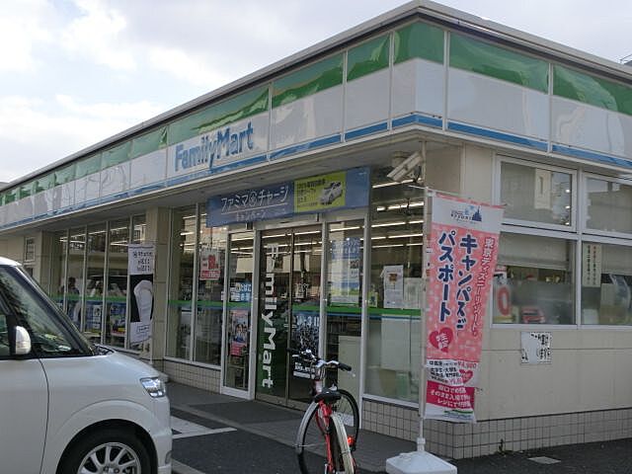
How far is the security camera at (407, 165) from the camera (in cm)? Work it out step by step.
Opposite edges: (391, 180), (422, 154)
Real size ≈ 39.0 cm
Size in pixels = √((422 − 391)² + (180 − 154)²) = 40 px
Focal length ≈ 770 px
Depth = focal length × real size / size in pixels = 770 × 39.0 / 40 = 750.8 cm
